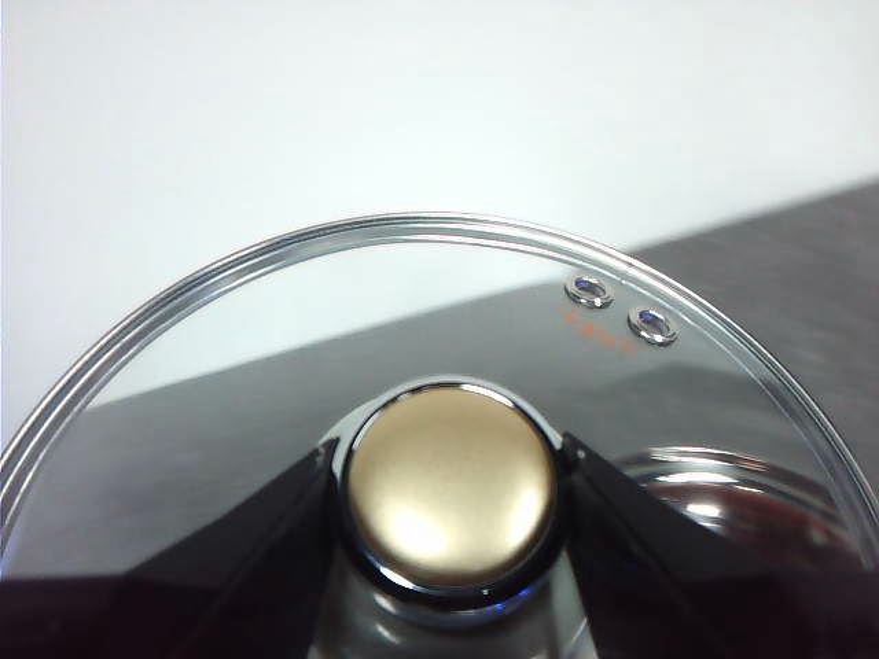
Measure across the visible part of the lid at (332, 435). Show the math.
Physical span ~ 23.0 cm
Endpoints: (17, 435), (838, 435)
Span in pixels = 838 - 17 = 821 px
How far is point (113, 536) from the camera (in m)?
0.615
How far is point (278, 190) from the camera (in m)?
0.691
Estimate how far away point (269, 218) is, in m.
0.704
